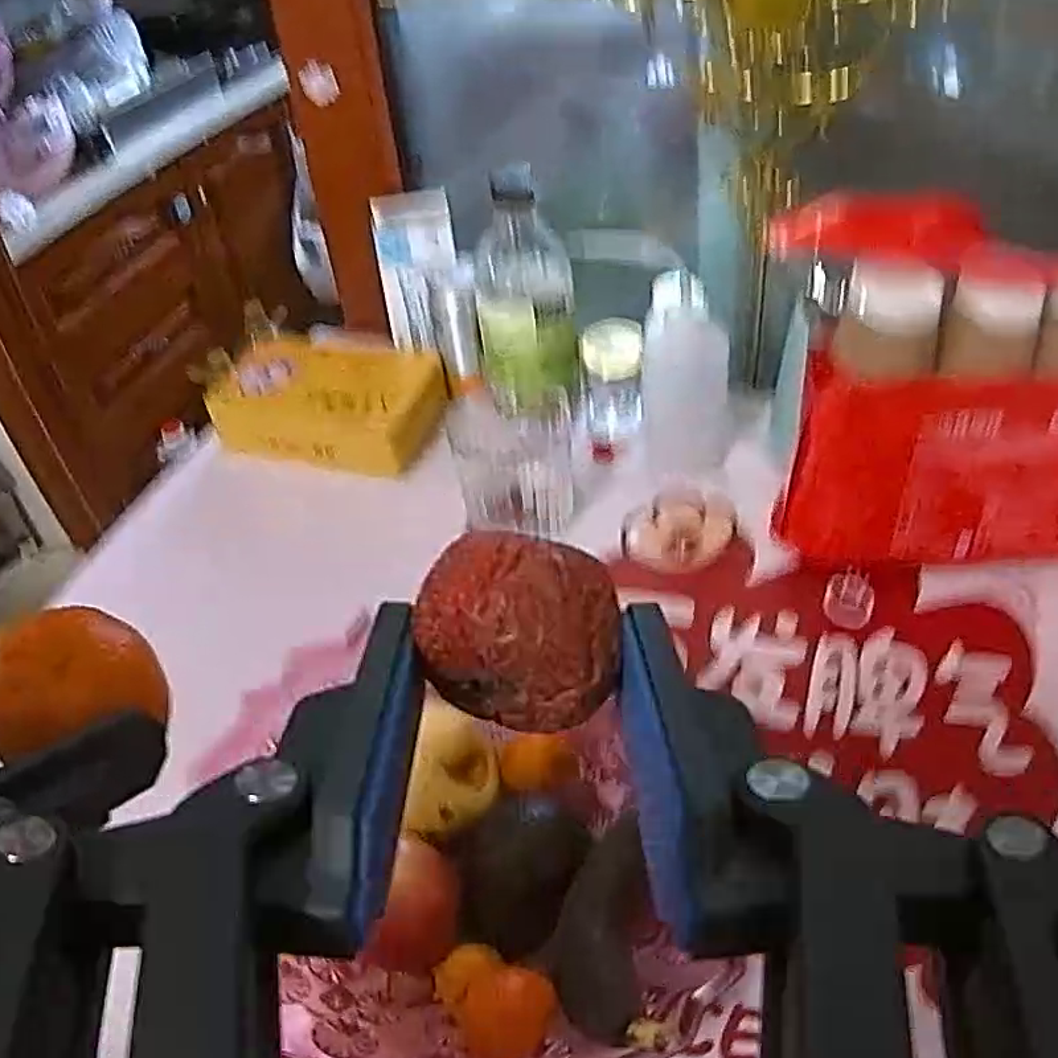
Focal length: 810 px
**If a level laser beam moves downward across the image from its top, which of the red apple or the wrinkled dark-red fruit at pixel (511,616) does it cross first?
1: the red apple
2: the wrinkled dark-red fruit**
2

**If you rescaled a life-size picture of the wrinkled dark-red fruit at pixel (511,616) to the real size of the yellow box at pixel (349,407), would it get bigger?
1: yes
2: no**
1

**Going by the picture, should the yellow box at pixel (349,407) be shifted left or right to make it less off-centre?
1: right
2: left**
1

